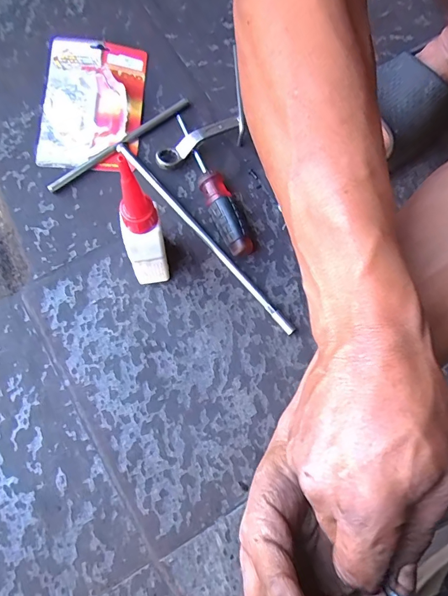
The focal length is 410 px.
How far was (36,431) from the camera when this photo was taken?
39.7 cm

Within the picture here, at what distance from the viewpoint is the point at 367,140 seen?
0.208m

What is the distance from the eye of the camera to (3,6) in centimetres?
49.1

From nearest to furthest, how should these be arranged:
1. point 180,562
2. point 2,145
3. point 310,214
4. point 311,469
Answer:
point 311,469, point 310,214, point 180,562, point 2,145

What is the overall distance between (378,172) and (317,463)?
0.488ft

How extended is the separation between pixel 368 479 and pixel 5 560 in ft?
1.196

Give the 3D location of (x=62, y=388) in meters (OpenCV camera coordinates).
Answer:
(-0.162, 0.091, 0.406)

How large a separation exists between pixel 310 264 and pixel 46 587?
377 millimetres

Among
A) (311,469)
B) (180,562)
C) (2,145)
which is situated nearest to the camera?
(311,469)

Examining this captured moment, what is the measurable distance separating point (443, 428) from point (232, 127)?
15.28 inches

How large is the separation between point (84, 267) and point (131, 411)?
0.161 m

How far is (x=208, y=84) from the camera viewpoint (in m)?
0.493

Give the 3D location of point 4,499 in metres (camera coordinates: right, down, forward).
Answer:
(-0.207, 0.190, 0.383)

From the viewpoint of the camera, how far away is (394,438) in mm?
181

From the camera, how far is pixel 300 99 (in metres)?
0.207

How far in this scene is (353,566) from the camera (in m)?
0.187

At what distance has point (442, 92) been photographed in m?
0.441

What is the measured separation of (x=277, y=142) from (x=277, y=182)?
0.072ft

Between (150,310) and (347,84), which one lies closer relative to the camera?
(347,84)

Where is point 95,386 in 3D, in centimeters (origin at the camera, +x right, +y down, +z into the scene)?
(-13.0, 8.9, 40.8)

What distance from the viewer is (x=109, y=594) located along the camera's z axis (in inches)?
14.57

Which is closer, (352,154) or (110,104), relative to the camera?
(352,154)

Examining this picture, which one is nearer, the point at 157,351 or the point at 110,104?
the point at 157,351
